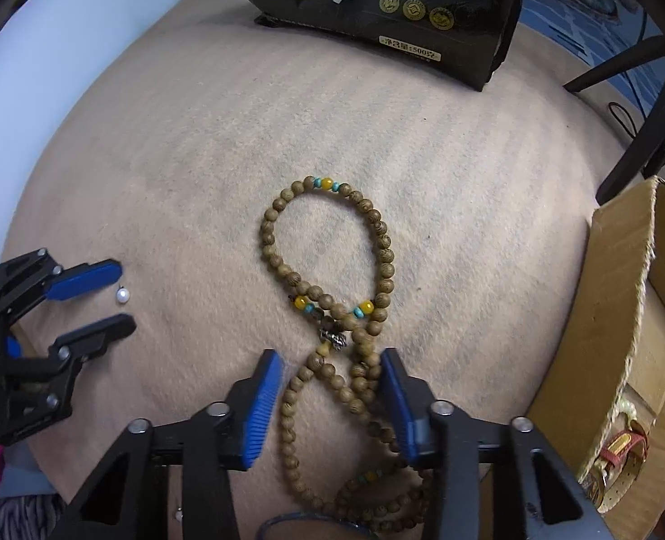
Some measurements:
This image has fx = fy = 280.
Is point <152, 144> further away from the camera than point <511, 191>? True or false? True.
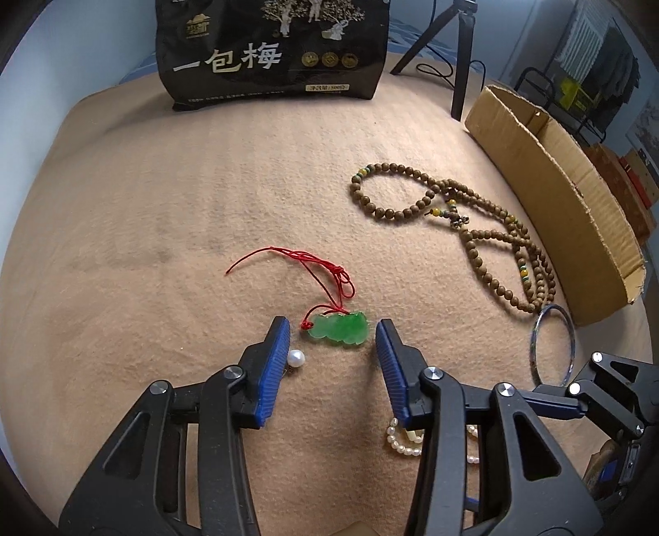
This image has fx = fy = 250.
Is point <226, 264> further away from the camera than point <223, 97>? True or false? False.
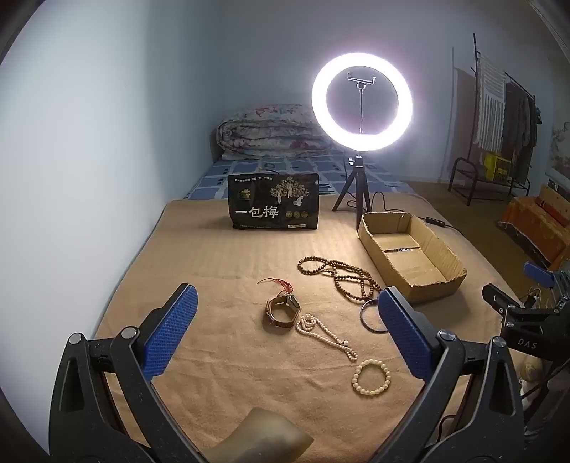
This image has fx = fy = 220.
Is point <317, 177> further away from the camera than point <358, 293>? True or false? True.
